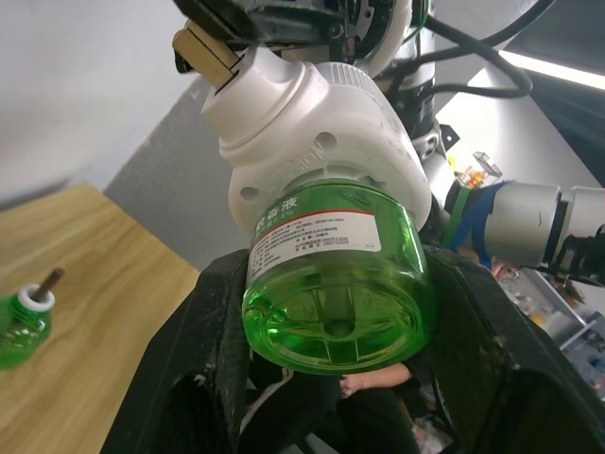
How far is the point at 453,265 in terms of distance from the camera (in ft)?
0.246

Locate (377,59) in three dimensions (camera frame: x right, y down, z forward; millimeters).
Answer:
(36, -75, 172)

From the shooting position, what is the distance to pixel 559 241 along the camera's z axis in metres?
0.240

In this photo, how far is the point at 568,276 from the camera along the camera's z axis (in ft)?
0.781

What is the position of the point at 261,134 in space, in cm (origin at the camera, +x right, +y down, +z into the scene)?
(-1.0, -2.2, 9.5)

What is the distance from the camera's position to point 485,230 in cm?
26.4

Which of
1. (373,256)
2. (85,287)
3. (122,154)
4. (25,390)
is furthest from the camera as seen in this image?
(122,154)

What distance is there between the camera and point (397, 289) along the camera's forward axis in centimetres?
7.1

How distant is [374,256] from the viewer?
2.78 inches

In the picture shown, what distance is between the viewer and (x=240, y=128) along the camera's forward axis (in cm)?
9.6

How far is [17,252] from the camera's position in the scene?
1.090ft

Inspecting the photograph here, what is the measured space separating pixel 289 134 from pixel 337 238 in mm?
35

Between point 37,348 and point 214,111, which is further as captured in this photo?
point 37,348

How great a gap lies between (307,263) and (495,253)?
0.781 ft

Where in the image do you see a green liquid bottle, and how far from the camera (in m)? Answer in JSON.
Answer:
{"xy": [333, 273], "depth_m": 0.069}

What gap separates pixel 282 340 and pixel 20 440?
25.7cm

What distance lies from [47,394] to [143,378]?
0.277 m

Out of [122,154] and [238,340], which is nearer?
[238,340]
